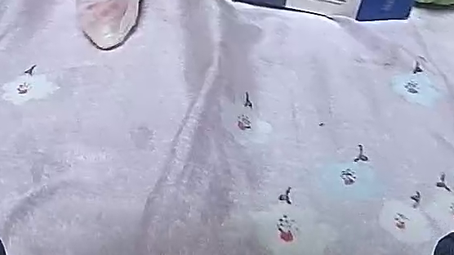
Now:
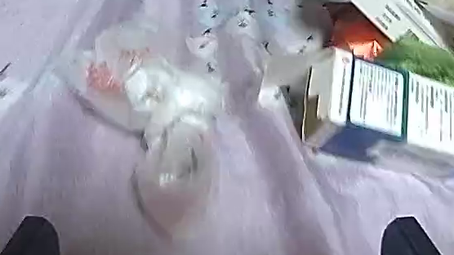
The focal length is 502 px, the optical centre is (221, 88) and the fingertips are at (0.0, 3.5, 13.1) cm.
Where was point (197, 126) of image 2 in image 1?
out of view
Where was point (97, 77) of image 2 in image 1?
out of view
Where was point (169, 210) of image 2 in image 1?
[95, 22]
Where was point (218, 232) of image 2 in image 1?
[137, 46]
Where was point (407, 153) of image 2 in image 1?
out of view
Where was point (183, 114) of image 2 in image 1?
out of view
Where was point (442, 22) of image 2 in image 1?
out of view
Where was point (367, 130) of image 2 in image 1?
out of view
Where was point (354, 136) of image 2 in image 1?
out of view
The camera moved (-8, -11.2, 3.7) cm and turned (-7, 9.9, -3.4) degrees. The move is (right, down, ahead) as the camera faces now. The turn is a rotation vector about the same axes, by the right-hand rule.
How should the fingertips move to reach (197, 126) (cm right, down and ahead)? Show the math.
Match in image 1: out of view, so can't triangulate
Estimated depth ≈ 19.6 cm
Right of the camera = (x - centre x) × depth / focal length = (197 - 221) × 19.6 / 502 = -0.9 cm
Down from the camera = (y - centre y) × depth / focal length = (126 - 88) × 19.6 / 502 = 1.5 cm
Offset = (right, down, depth) - fingertips = (-0.9, 1.5, 19.6) - (0.0, 3.5, 13.1) = (-0.9, -2.0, 6.5) cm
Between the fingers? no
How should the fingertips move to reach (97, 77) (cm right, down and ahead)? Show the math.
Match in image 1: out of view, so can't triangulate
Estimated depth ≈ 19.7 cm
Right of the camera = (x - centre x) × depth / focal length = (97 - 221) × 19.7 / 502 = -4.9 cm
Down from the camera = (y - centre y) × depth / focal length = (77 - 88) × 19.7 / 502 = -0.4 cm
Offset = (right, down, depth) - fingertips = (-4.9, -0.4, 19.7) - (0.0, 3.5, 13.1) = (-4.9, -3.9, 6.6) cm
Between the fingers? no
